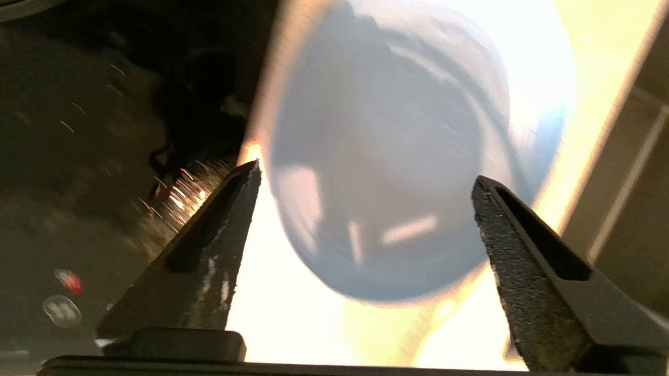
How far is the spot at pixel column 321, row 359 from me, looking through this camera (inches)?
about 8.9 inches
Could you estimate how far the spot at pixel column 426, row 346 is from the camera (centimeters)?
about 26.5 centimeters
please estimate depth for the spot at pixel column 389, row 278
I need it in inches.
about 8.7 inches
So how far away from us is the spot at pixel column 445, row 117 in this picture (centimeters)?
about 21.1 centimeters
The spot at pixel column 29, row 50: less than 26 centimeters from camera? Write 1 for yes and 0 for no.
1
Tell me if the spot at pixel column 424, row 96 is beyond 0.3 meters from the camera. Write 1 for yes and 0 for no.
0
